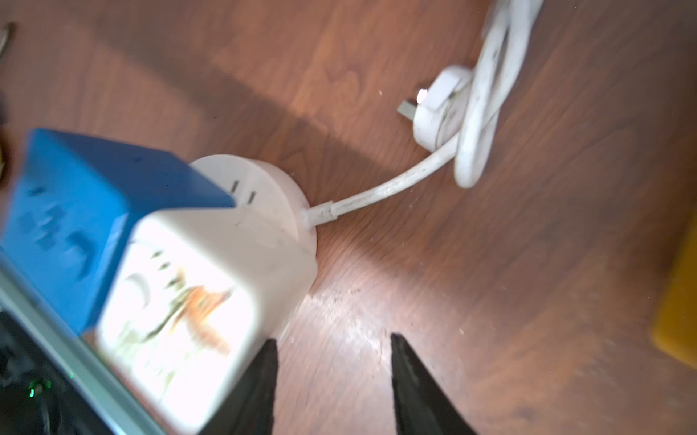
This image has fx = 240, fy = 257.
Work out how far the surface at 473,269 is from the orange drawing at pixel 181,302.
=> about 0.138 m
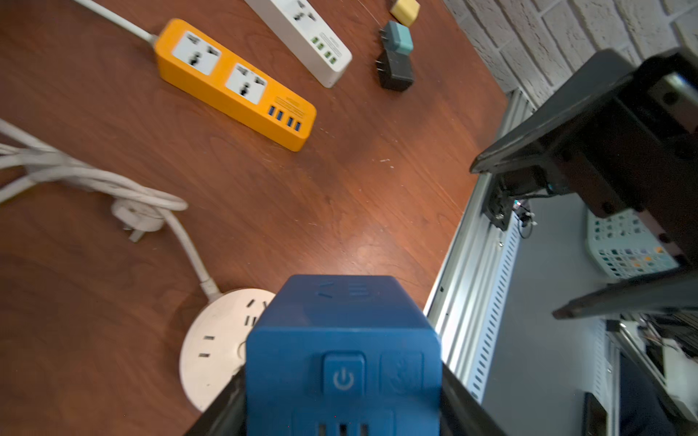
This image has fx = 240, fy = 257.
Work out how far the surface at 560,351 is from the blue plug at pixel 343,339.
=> about 0.620 m
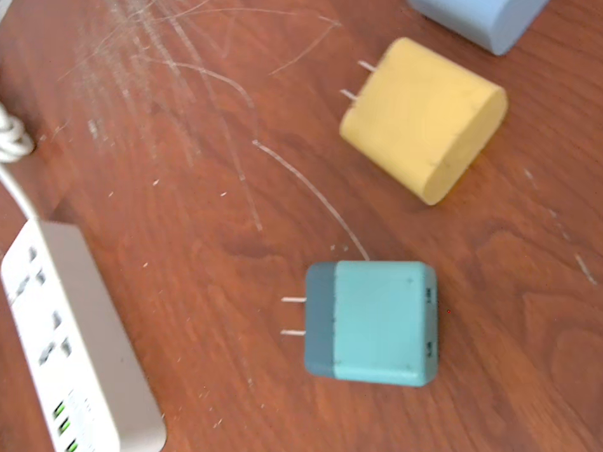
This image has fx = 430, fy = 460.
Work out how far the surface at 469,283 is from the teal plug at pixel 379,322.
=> about 0.038 m
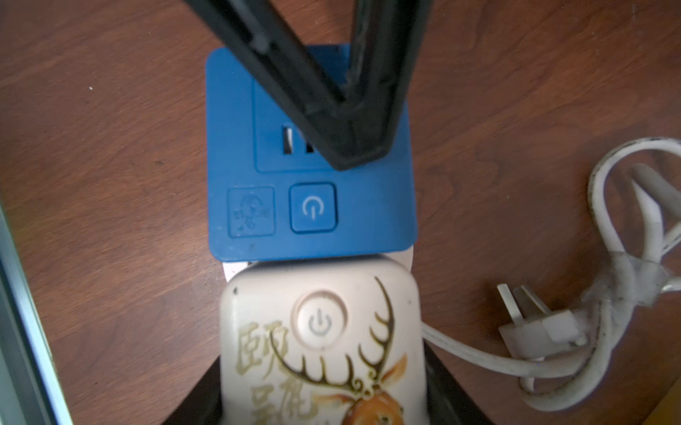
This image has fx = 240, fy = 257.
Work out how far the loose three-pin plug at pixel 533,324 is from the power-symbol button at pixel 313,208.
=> about 0.145 m
